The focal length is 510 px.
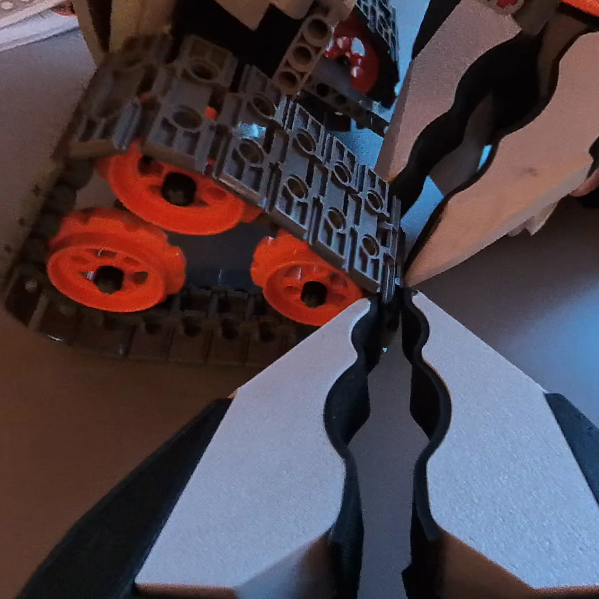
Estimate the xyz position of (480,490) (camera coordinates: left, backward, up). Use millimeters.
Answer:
(-27, -71, -29)

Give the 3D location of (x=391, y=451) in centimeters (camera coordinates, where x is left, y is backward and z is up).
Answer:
(-3.2, -16.6, -5.2)

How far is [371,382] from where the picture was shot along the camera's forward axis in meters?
0.180

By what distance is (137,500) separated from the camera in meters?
0.079

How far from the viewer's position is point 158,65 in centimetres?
12.3

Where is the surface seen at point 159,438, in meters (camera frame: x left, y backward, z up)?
(0.040, -0.164, -0.044)

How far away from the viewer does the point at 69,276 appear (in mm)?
146

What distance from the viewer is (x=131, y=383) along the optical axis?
0.569 ft

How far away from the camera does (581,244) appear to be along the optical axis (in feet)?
0.750

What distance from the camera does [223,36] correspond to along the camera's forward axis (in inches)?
5.30

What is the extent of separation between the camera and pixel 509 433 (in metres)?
0.080

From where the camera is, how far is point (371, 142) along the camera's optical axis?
24.9cm

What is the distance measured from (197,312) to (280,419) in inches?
3.30
